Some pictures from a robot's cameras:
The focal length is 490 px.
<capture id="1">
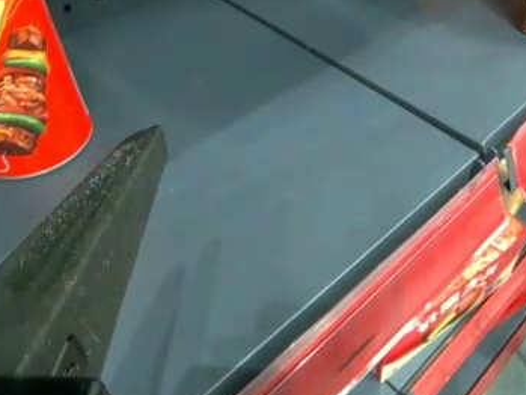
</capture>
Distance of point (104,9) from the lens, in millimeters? 378
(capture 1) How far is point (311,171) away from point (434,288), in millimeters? 91
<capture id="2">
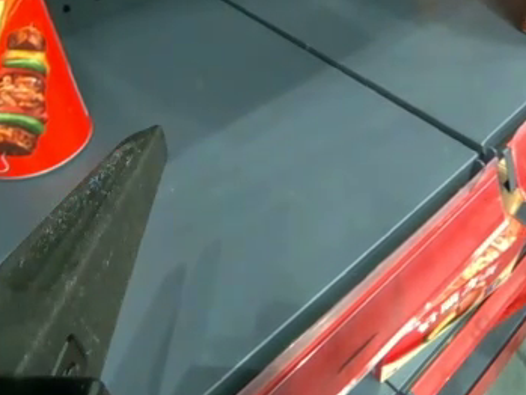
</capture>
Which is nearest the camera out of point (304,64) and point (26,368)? point (26,368)
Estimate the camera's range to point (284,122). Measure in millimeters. 281
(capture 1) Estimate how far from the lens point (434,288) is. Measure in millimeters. 256
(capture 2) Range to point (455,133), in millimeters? 272
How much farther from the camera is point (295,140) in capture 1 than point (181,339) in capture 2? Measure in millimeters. 67
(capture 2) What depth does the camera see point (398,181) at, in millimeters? 252
